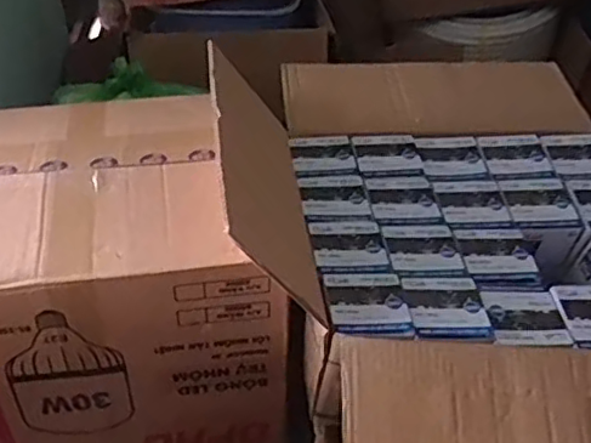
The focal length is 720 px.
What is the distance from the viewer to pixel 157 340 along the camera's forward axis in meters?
0.784

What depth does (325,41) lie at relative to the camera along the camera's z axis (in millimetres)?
1412

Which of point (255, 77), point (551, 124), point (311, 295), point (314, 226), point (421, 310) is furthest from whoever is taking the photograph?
point (255, 77)

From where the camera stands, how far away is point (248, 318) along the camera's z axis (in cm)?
79.0

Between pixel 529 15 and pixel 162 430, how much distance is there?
5.357 ft

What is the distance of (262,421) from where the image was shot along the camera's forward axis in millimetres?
921

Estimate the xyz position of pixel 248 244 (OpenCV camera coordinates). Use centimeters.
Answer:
(-4.1, 2.0, 62.1)

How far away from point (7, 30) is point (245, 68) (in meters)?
0.877

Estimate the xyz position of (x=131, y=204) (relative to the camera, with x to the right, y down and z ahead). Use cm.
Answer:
(-18.0, -1.9, 78.1)

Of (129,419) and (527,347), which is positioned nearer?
(527,347)

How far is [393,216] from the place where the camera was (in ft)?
2.881

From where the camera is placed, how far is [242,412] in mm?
898

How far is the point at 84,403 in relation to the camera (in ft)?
2.730

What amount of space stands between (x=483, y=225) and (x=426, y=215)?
0.070m

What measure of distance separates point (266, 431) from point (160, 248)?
1.088 ft

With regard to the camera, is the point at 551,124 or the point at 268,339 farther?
the point at 551,124

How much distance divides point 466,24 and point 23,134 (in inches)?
59.63

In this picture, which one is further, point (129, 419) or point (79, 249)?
point (129, 419)

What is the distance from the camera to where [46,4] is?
6.509 ft

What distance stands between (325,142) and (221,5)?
1.921 ft

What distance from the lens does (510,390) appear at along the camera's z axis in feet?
2.376

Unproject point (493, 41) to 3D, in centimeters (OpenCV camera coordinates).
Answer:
(55.6, -50.6, 205.9)

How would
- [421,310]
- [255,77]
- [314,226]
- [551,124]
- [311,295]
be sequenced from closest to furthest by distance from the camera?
[311,295]
[421,310]
[314,226]
[551,124]
[255,77]
